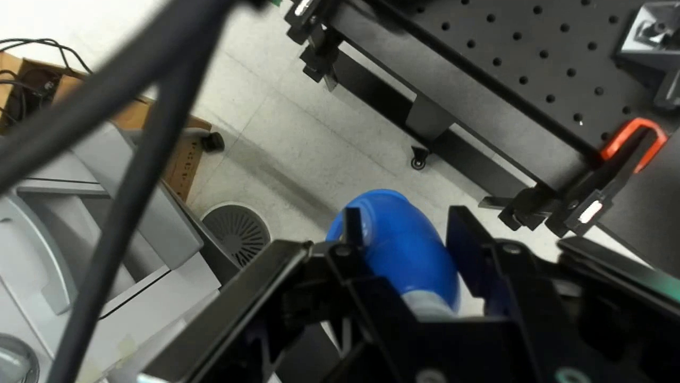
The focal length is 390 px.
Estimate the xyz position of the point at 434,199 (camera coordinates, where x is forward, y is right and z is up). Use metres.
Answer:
(1.081, 0.264, -0.024)

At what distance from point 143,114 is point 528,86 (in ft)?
2.46

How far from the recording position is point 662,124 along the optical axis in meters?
0.31

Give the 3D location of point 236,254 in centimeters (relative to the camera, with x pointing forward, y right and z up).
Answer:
(113.5, -30.0, -18.5)

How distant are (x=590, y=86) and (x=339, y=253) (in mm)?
291

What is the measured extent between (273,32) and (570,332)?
1.15 metres

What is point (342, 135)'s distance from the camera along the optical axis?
43.27 inches

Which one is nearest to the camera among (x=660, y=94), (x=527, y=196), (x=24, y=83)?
(x=660, y=94)

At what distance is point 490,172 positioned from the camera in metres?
0.98

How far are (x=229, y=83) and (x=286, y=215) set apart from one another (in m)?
0.42

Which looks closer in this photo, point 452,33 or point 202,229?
point 452,33

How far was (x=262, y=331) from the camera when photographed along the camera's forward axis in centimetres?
9.7

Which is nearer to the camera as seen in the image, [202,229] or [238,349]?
[238,349]

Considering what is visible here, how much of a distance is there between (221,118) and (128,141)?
689mm

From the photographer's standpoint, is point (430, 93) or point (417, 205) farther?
point (417, 205)

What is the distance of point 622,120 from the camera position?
30.8 cm

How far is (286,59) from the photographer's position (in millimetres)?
1105

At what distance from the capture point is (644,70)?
0.30 m

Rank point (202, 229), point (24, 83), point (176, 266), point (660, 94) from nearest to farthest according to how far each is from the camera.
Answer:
1. point (660, 94)
2. point (176, 266)
3. point (202, 229)
4. point (24, 83)

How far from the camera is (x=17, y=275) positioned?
0.33 meters

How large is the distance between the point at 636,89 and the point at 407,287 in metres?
0.29

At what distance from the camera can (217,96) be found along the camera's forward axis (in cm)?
113.8

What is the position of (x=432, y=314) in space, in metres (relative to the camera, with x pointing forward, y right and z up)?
(0.120, 0.029, -0.038)
